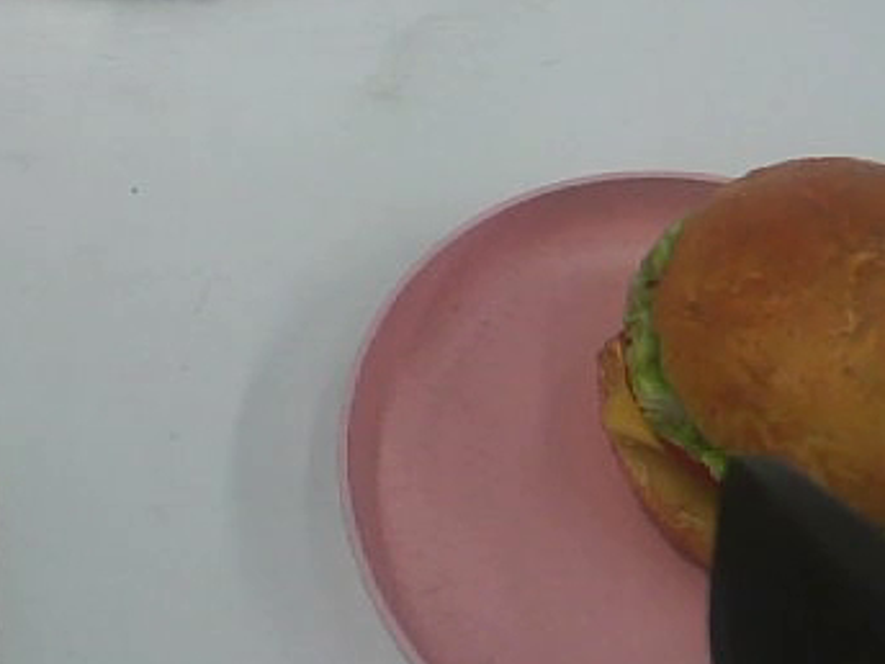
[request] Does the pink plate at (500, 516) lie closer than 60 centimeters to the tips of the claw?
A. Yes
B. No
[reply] A. Yes
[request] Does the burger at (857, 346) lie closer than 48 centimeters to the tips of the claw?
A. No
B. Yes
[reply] B. Yes
